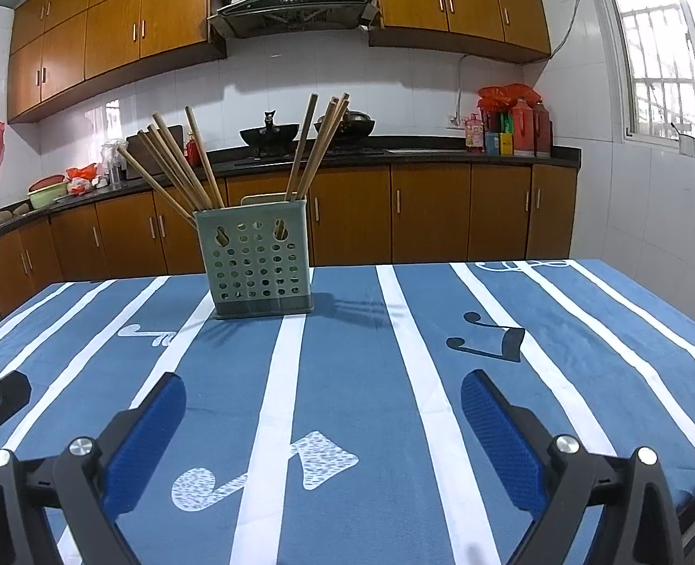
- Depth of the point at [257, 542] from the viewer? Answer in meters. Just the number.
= 0.151
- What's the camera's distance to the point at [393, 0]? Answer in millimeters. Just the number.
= 1304
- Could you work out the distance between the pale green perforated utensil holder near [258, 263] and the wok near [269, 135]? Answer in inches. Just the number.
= 53.1
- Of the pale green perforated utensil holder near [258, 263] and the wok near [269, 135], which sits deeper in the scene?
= wok
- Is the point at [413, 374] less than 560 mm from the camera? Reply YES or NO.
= YES
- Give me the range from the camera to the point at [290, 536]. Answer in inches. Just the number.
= 6.2
